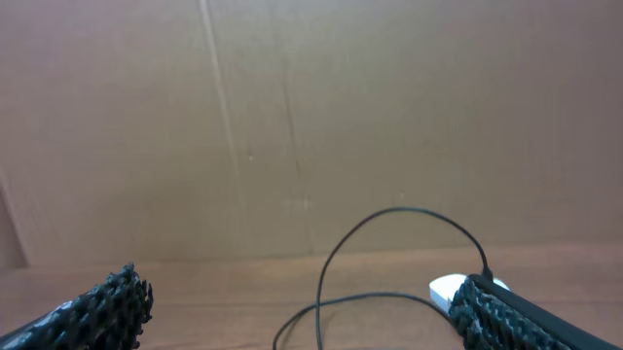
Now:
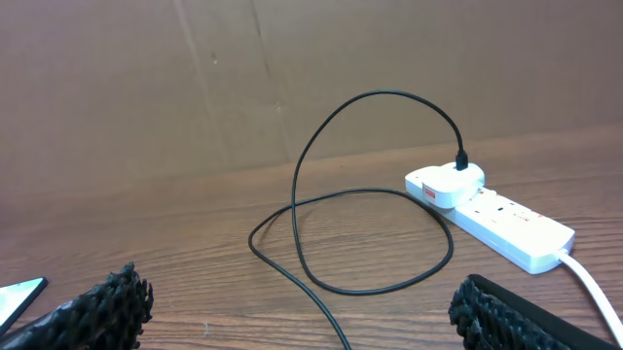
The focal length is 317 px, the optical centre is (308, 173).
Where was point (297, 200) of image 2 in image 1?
[321, 300]
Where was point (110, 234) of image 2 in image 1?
hidden
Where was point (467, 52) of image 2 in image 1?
[485, 163]
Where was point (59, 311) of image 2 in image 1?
on the gripper
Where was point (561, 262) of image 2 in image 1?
out of view
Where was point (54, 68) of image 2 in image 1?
[108, 155]
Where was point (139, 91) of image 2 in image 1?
[179, 180]
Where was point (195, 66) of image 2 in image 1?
[232, 161]
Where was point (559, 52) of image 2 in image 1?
[574, 167]
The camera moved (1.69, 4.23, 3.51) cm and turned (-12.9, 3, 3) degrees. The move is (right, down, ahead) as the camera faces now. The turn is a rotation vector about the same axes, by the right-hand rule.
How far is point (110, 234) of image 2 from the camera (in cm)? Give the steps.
Match in image 1: hidden, so can't triangulate
Depth ≈ 53.5 cm
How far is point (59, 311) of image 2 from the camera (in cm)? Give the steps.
Match in image 1: it moves with the camera, so can't triangulate
Depth ≈ 6.7 cm
